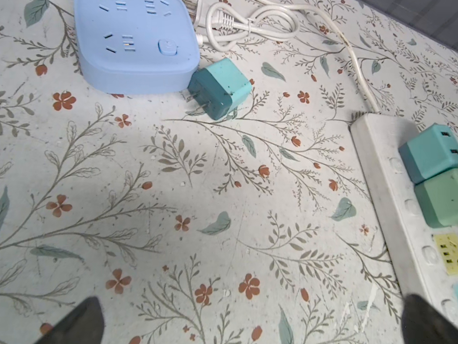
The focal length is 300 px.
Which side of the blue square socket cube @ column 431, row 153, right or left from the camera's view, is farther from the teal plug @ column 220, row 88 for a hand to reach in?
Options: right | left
right
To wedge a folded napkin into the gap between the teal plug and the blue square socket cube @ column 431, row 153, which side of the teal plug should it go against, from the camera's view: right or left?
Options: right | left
right
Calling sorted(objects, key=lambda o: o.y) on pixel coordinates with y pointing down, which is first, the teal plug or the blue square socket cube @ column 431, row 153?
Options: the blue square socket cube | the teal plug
the teal plug
